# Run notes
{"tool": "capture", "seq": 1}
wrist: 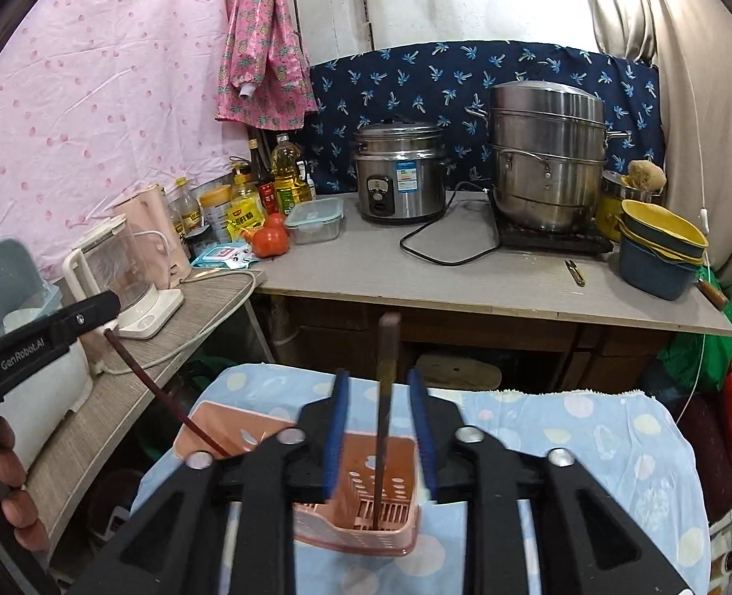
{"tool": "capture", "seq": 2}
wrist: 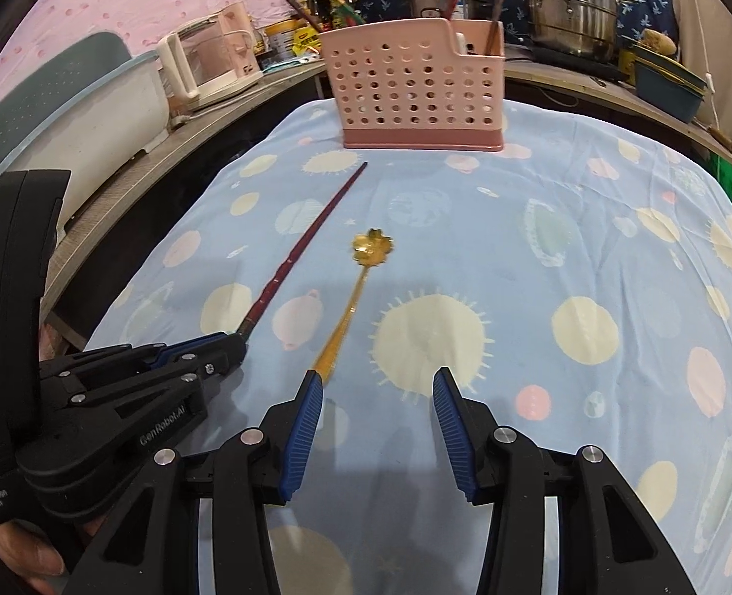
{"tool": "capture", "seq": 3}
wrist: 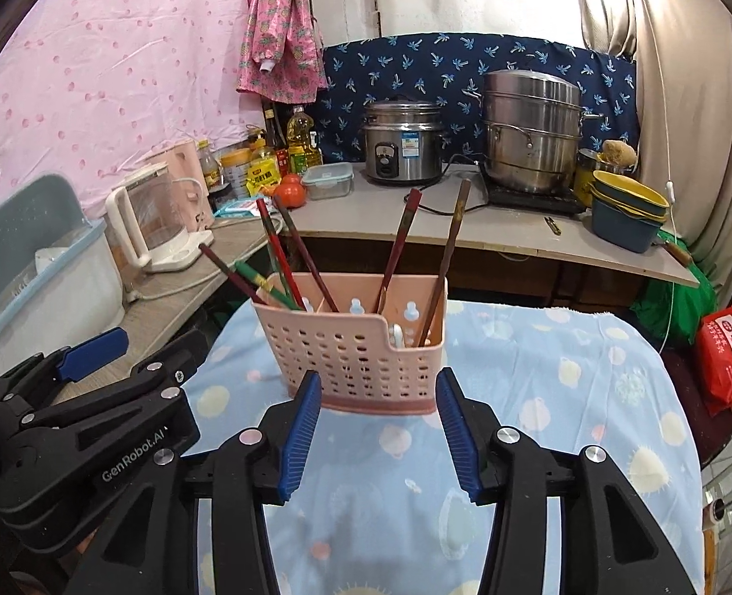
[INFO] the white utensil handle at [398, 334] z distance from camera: 26.1 cm.
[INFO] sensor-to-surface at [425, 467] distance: 27.1 cm.
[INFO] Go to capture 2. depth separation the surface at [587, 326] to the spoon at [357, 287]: 5.1 cm.
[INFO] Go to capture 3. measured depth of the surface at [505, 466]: 6.6 cm.
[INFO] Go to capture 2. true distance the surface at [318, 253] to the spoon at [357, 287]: 4.7 cm.
